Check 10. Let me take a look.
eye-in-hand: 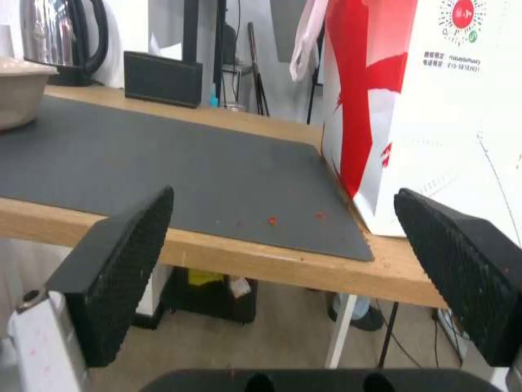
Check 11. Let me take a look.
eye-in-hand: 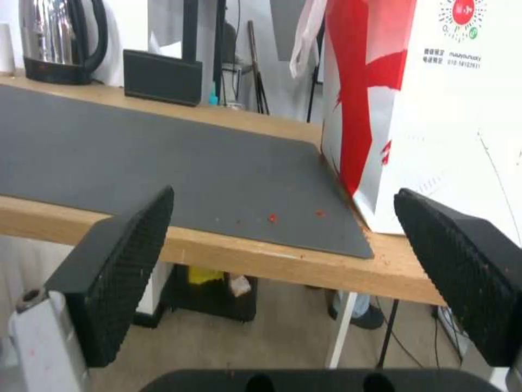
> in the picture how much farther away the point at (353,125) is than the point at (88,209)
About 7.4 cm.
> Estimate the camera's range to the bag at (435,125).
About 28.1 cm.
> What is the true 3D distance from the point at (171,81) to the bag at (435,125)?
About 68.6 cm.
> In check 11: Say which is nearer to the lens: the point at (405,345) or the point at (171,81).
The point at (171,81).
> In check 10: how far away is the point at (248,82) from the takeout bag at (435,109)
About 258.3 cm.
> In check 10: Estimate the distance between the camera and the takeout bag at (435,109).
About 27.8 cm.
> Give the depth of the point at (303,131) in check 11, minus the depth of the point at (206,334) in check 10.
-51.6 cm.
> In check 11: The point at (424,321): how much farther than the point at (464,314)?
About 150.6 cm.
